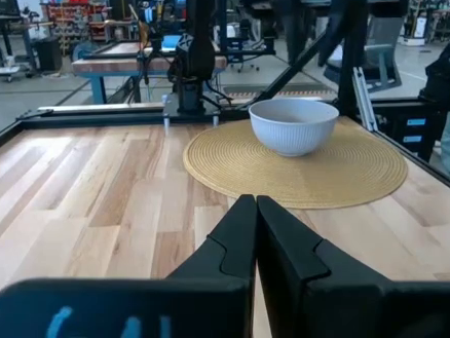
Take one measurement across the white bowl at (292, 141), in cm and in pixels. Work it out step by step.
Physical size ~ 12.9 cm
Edges: (253, 127), (333, 127)
Size in the image = 333 - 253 = 80 px
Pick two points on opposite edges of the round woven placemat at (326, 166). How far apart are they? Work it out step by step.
Physical size ~ 36.0 cm
Edges: (184, 161), (405, 169)
Size in the image = sqrt((405 - 184)**2 + (169 - 161)**2) = 221 px
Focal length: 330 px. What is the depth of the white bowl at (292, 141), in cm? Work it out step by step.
Distance from the camera = focal length * physical size / size in the image = 330 * 12.9 / 80 = 53.2 cm
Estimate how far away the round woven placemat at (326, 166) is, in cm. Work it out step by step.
Distance from the camera = focal length * physical size / size in the image = 330 * 36.0 / 221 = 53.8 cm
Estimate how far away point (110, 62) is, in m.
1.606
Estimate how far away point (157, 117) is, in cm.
75.5
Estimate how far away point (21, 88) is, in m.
3.904
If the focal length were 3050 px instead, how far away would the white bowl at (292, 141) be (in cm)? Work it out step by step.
Distance from the camera = focal length * physical size / size in the image = 3050 * 12.9 / 80 = 491.8 cm
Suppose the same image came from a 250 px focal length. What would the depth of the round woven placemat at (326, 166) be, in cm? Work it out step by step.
Distance from the camera = focal length * physical size / size in the image = 250 * 36.0 / 221 = 40.7 cm
